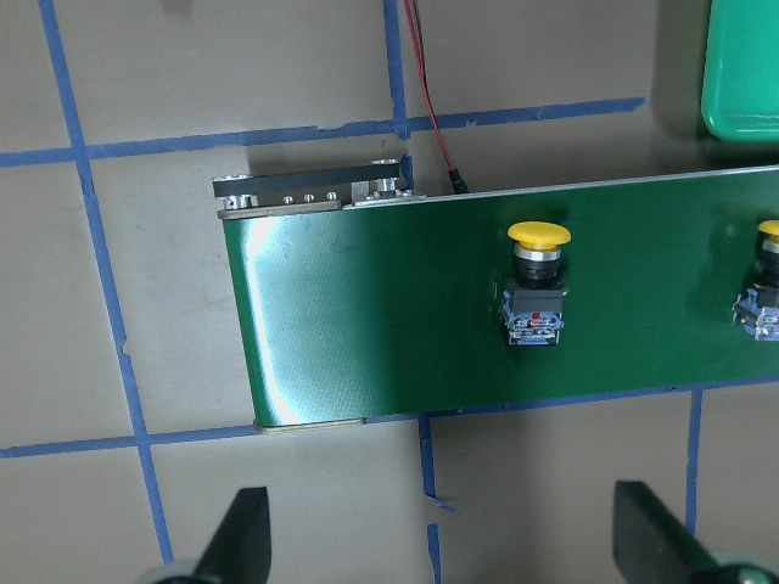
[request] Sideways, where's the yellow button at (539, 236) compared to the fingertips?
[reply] right: 78 mm
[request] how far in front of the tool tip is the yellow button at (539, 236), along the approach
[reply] 204 mm
